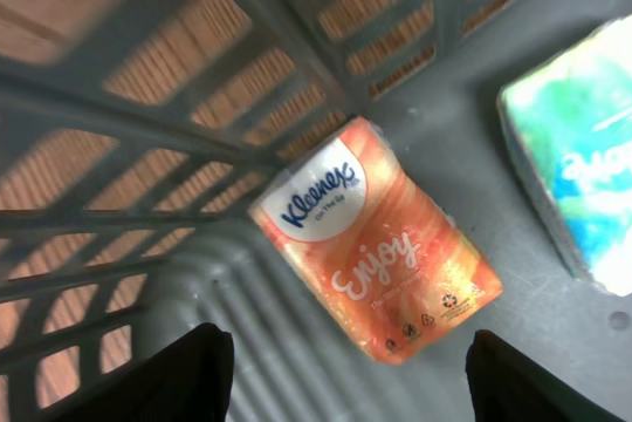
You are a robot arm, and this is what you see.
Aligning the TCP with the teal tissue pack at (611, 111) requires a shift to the right.
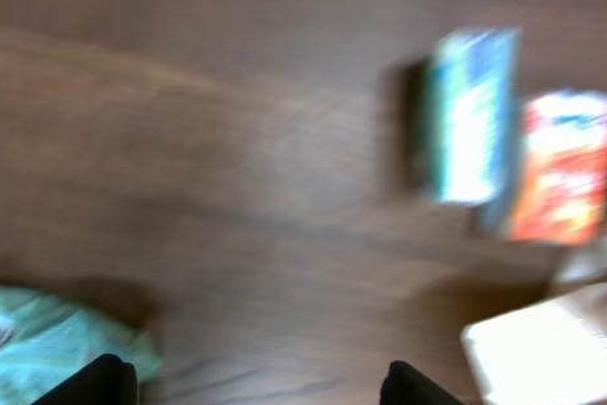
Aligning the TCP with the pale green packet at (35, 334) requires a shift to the left.
